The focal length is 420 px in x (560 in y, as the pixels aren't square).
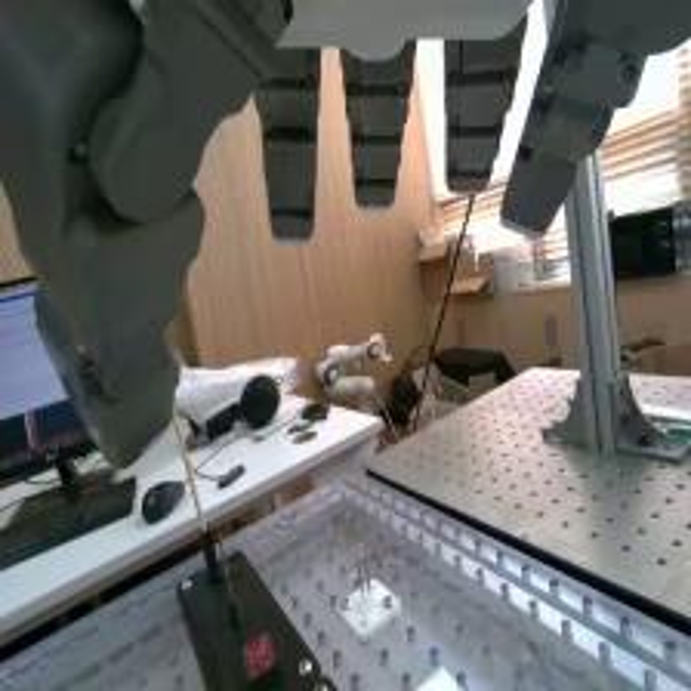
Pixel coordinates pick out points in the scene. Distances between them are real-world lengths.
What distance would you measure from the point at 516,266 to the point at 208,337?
2.06 m

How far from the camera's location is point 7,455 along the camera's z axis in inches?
35.70

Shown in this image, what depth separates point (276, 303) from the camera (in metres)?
2.82

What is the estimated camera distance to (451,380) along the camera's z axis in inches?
104.39

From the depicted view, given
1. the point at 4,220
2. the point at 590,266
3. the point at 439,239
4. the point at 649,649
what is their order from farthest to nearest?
the point at 439,239, the point at 4,220, the point at 590,266, the point at 649,649

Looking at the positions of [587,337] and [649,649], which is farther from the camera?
[587,337]

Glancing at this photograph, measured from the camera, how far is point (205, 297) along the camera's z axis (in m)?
2.57

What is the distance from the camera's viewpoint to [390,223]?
133.55 inches

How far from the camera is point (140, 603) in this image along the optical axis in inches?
16.60

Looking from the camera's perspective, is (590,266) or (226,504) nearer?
(590,266)

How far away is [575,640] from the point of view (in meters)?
0.27

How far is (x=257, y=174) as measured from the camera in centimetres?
279.2

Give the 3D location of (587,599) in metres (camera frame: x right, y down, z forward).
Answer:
(0.165, 0.134, 0.292)

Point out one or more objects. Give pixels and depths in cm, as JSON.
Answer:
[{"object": "metal post", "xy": [593, 294], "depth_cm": 45.2}, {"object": "wooden wall", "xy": [343, 285], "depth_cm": 312.7}]

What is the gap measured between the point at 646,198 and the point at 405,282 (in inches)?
65.69

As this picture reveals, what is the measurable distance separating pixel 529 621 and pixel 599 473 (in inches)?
7.71

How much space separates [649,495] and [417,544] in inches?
8.27

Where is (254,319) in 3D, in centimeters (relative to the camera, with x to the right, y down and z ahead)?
(-61.7, -12.1, 273.5)
